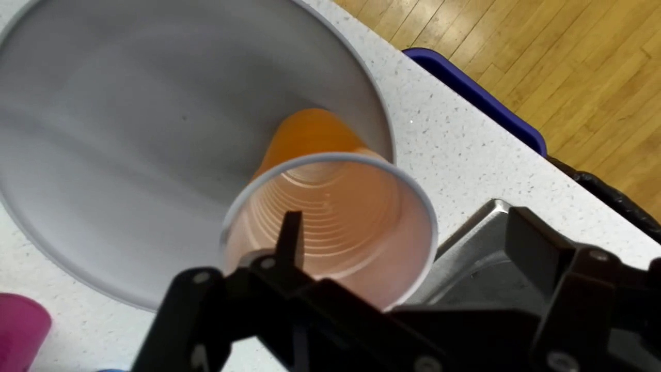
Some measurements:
**Question:** Compared with the spot at (598, 276), is the spot at (531, 136) closer to the camera? Yes or no?
**Answer:** no

**Question:** Which has the larger depth value, the spot at (633, 131) or the spot at (136, 247)?
**Answer:** the spot at (633, 131)

**Question:** So how far away from us is the spot at (417, 254) in this picture? Roughly is fine.
**Answer:** 18 centimeters

